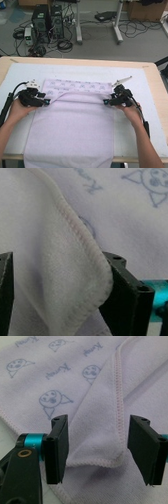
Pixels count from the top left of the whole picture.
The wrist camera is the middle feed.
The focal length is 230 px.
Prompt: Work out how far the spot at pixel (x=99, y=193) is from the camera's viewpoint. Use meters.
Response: It's roughly 0.174m from the lens.

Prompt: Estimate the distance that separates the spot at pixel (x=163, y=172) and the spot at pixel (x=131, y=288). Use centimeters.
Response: ~13.6cm

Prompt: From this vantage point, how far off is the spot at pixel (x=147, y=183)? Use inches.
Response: I'd estimate 7.2in.

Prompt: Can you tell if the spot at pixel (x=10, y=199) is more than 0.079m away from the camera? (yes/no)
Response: Yes

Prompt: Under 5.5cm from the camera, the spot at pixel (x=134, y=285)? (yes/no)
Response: No

